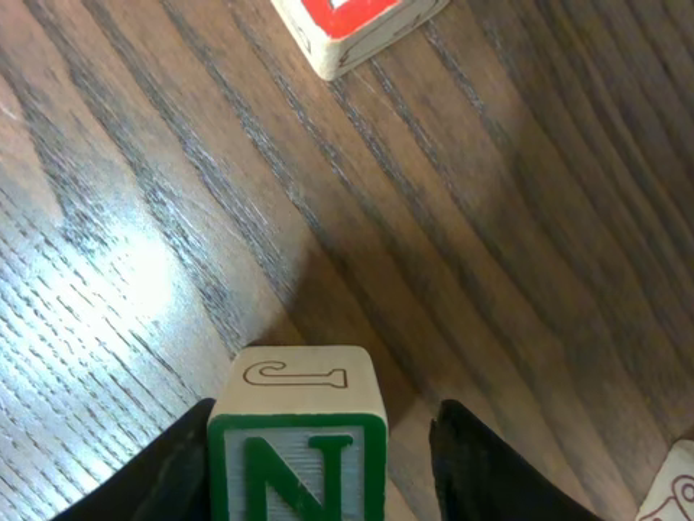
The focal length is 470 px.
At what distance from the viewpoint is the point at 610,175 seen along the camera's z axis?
10.2 cm

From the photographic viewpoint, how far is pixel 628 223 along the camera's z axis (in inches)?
4.09

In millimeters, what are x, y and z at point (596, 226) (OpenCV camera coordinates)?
(54, -7, 104)

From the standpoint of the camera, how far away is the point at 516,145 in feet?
0.326

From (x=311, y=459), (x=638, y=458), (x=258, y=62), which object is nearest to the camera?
(x=311, y=459)

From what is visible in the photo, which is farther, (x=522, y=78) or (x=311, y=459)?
(x=522, y=78)

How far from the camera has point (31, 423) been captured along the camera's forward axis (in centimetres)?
10.5

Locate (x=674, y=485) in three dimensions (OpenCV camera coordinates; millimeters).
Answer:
(76, 52, 111)

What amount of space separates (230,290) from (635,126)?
92mm

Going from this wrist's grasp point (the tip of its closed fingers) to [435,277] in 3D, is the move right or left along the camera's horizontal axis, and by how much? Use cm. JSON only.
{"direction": "right", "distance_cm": 2.5}

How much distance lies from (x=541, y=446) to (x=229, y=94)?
10.6 cm

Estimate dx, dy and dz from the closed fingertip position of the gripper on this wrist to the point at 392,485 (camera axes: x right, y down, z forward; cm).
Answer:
(1.6, 2.0, 1.8)

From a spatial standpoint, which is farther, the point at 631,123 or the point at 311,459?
the point at 631,123

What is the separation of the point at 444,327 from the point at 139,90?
0.082 meters

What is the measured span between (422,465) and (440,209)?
0.199ft

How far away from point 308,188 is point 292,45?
0.028m

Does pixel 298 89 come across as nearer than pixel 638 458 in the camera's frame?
Yes

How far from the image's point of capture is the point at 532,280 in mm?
105

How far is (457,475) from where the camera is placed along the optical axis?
0.262 ft

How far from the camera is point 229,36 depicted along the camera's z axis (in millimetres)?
92

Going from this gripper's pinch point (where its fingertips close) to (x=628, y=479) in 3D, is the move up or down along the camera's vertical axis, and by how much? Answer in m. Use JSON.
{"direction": "down", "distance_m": 0.019}

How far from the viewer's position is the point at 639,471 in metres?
0.116

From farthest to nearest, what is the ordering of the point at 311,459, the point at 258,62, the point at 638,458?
the point at 638,458, the point at 258,62, the point at 311,459

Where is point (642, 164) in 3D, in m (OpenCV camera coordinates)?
(0.063, -0.020, 0.102)

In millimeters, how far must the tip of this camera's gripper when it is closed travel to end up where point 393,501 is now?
35

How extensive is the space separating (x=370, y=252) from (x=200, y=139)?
43mm

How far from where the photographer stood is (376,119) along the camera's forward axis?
9.7cm
